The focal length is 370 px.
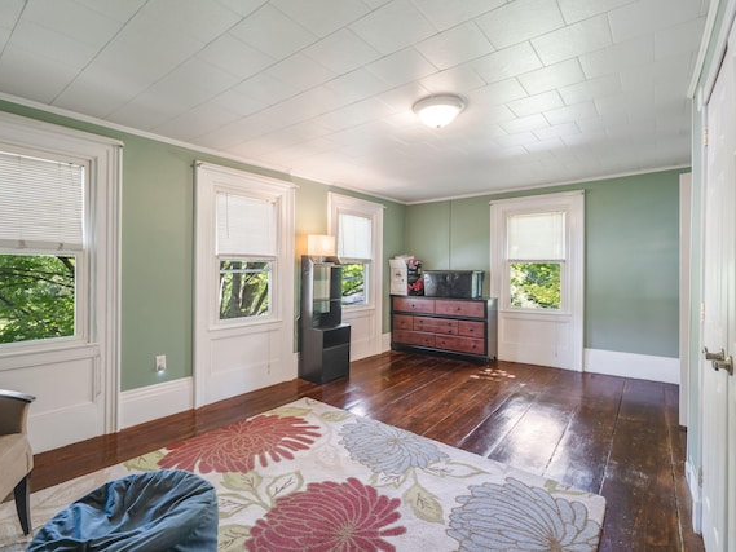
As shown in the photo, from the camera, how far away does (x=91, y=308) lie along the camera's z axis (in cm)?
281

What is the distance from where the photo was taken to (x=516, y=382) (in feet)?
13.8

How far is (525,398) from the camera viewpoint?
368 centimetres

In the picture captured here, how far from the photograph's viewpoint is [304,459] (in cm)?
246

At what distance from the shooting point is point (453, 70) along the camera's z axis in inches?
81.9

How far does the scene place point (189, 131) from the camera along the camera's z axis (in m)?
3.02

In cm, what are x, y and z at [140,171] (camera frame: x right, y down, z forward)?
(-191, -88, 304)

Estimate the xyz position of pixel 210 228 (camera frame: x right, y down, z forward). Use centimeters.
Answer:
(-152, -46, 350)

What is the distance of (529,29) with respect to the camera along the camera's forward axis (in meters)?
1.73

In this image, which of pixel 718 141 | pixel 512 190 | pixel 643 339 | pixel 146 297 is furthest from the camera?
pixel 512 190

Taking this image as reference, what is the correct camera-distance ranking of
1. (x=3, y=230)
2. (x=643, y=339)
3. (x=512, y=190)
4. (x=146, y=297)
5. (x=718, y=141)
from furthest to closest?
(x=512, y=190) → (x=643, y=339) → (x=146, y=297) → (x=3, y=230) → (x=718, y=141)

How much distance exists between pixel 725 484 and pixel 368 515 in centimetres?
150

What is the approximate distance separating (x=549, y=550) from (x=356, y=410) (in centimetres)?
191

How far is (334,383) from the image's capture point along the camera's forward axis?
413 centimetres

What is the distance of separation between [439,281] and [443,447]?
10.2 ft

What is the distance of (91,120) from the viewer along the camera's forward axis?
2752 millimetres

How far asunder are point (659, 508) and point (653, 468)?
49 cm

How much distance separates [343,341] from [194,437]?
199 centimetres

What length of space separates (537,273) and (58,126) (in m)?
5.25

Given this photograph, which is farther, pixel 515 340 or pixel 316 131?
pixel 515 340

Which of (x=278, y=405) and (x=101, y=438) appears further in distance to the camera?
(x=278, y=405)

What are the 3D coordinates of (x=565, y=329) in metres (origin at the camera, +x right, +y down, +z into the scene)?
(2.56, 0.69, 4.76)

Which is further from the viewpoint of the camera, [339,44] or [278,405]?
[278,405]
